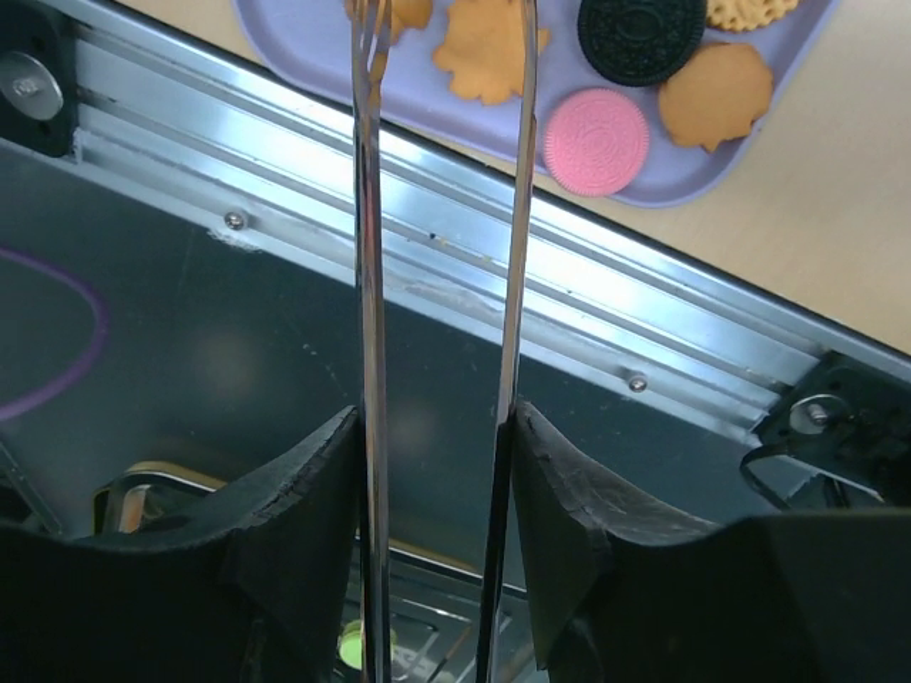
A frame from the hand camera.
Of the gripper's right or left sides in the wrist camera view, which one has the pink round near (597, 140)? right
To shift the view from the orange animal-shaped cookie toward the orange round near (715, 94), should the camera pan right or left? right
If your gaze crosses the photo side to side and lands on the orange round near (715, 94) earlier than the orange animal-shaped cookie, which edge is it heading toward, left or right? left
